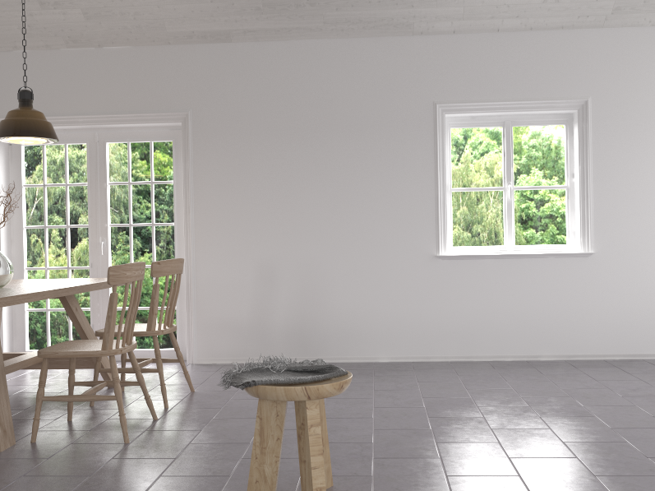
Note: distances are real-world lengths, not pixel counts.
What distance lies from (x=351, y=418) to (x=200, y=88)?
320 centimetres

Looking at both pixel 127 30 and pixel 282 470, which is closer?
pixel 282 470

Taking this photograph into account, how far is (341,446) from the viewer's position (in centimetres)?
352

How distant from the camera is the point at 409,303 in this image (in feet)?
19.4

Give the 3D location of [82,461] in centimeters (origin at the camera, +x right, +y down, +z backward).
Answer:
(-113, 99, -335)

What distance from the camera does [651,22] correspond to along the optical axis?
18.8 ft

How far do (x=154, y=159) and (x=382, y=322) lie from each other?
2.38 metres

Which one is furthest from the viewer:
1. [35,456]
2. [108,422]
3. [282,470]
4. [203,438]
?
[108,422]

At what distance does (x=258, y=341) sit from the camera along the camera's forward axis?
6.00 metres

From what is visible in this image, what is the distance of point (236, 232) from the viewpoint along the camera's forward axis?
19.7 feet

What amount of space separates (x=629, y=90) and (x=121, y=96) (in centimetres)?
413

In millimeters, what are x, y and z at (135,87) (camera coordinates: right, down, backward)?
(-1595, -1309, -6049)

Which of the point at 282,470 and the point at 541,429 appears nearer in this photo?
the point at 282,470

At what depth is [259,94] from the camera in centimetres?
598

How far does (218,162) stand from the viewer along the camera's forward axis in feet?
19.7

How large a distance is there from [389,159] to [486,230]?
102 centimetres

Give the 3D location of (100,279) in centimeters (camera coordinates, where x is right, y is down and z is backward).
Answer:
(-166, 25, -533)

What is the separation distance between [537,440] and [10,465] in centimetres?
248

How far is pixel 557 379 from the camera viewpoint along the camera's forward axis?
505 cm

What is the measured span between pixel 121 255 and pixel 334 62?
8.01ft

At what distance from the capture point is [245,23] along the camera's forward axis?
5826mm

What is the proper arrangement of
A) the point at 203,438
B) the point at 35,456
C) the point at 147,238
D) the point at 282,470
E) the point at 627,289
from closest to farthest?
the point at 282,470 → the point at 35,456 → the point at 203,438 → the point at 627,289 → the point at 147,238
